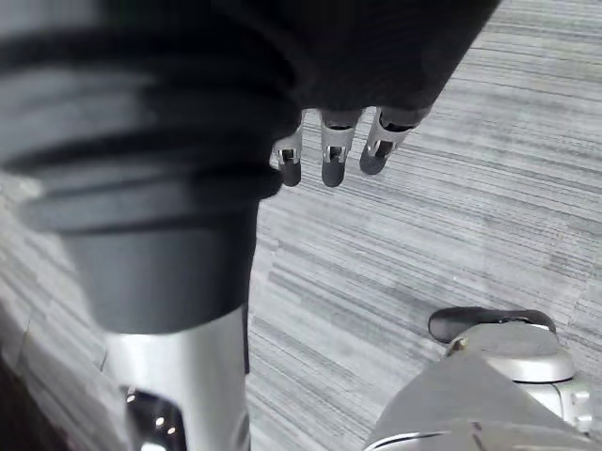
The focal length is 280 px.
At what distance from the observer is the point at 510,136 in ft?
1.686

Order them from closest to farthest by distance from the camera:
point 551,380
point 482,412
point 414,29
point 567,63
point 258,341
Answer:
point 414,29
point 482,412
point 551,380
point 567,63
point 258,341

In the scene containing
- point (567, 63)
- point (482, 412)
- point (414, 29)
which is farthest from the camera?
point (567, 63)

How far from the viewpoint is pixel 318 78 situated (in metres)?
0.078

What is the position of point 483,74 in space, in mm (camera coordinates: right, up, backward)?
(356, 302, -530)

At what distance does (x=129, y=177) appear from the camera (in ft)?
0.163

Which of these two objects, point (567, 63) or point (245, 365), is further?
point (567, 63)

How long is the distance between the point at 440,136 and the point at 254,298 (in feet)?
1.811

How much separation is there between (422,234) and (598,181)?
0.942ft

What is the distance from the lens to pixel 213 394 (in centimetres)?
6.6

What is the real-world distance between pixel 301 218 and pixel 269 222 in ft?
0.296

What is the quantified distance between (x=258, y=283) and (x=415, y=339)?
0.378 m

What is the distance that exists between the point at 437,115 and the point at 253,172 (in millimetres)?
623

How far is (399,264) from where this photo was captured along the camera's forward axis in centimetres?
58.6

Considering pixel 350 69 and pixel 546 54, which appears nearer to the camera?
pixel 350 69

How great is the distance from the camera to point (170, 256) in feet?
0.181

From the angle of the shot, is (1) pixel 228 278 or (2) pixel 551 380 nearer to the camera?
(1) pixel 228 278

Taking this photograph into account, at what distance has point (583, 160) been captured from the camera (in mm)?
473

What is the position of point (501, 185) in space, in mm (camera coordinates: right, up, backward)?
(380, 92, -519)

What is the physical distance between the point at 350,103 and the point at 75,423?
1355 millimetres

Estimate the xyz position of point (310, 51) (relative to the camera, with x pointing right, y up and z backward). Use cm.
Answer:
(0.4, 4.1, -6.3)

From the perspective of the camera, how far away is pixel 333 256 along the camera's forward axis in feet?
2.115

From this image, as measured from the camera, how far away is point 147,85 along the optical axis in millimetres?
44
